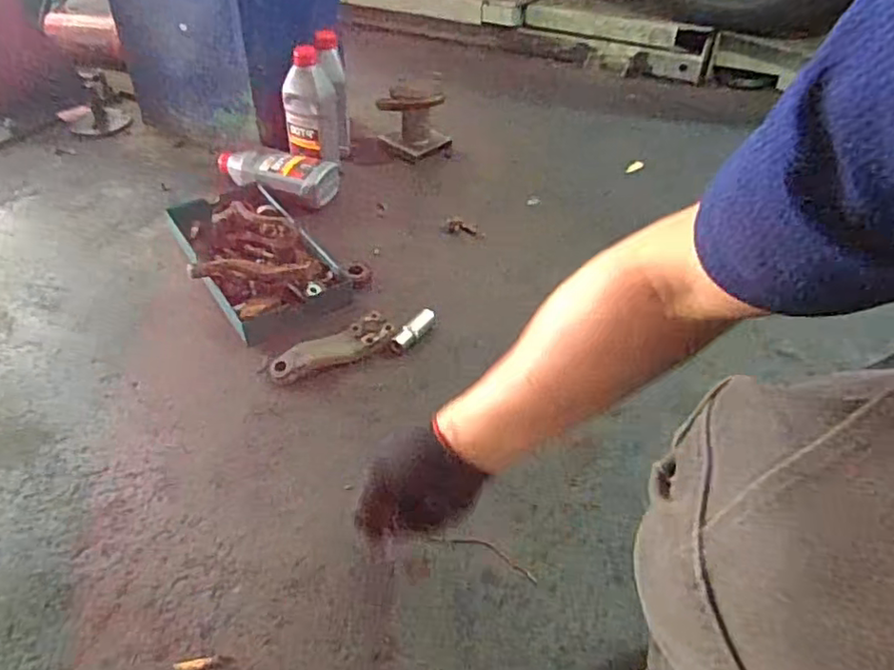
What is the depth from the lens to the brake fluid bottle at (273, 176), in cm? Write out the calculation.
Edge pixels: (217, 165), (339, 189)
Real size across the view: about 24.1 cm
Size in the image = sqrt((339 - 217)^2 + (189 - 165)^2) = 124 px
Focal length: about 630 px
Distance = focal length * real size / size in the image = 630 * 24.1 / 124 = 122.4 cm
